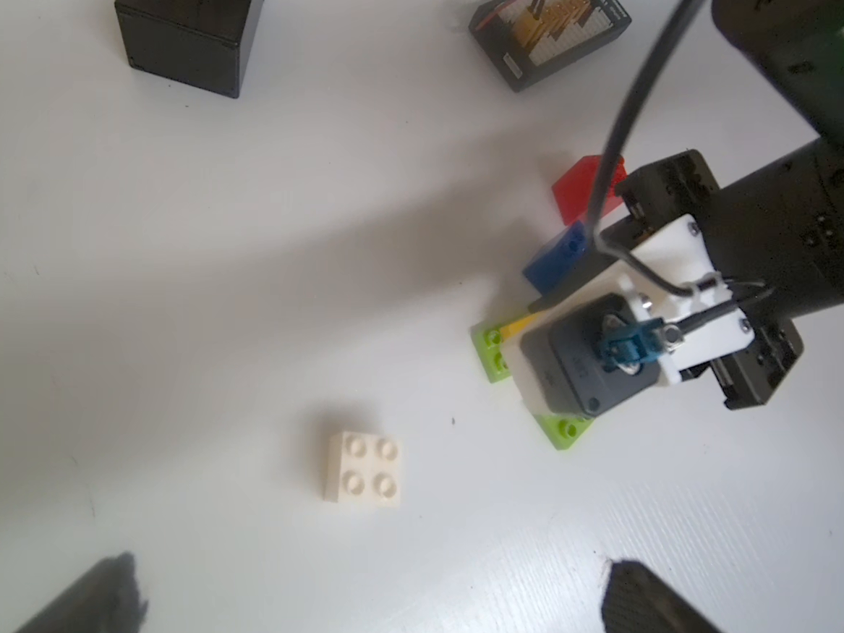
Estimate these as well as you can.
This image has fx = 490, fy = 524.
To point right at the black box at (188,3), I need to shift 10.3 cm left and 10.8 cm up.
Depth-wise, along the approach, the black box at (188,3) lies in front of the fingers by 25.4 cm.
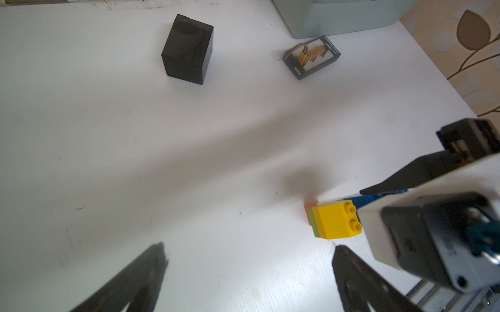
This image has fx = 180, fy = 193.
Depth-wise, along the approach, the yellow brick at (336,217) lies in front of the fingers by 8.0 cm.
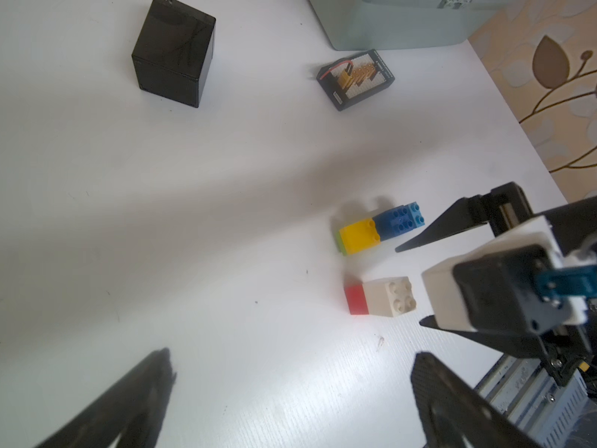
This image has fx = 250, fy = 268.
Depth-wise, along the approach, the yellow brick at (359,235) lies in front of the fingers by 20.3 cm.
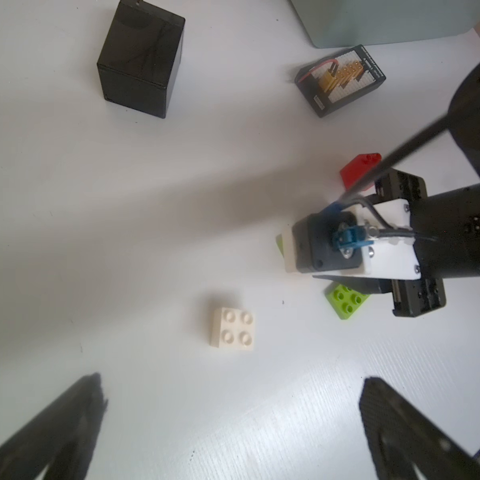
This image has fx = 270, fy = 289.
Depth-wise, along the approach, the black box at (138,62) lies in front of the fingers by 25.2 cm.
